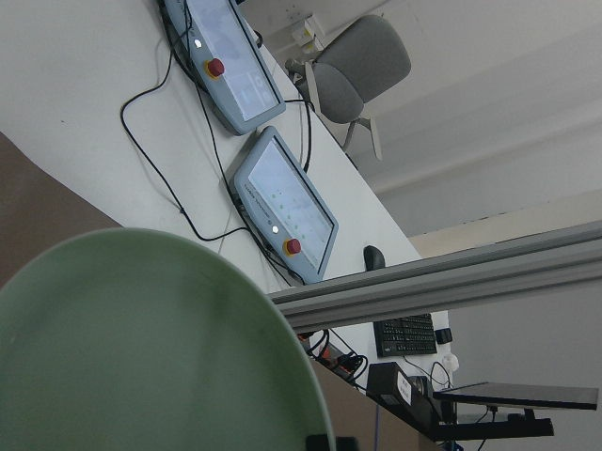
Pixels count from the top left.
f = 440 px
- I'm trying to figure out if the surface at x=243, y=169 or the surface at x=191, y=373 is closer to the camera. Which?
- the surface at x=191, y=373
- I'm trying to figure out if the surface at x=150, y=349 or the surface at x=298, y=190 is closer to the camera. Which?
- the surface at x=150, y=349
- I'm trying to figure out if the surface at x=506, y=435 or the surface at x=63, y=49 is closer to the camera. Which?
- the surface at x=63, y=49
- Quick one: depth of the surface at x=437, y=32? Round it.
- 2.33 m
- Checking: how far is the surface at x=506, y=435 from the surface at x=63, y=49? Round it.
- 1.31 m
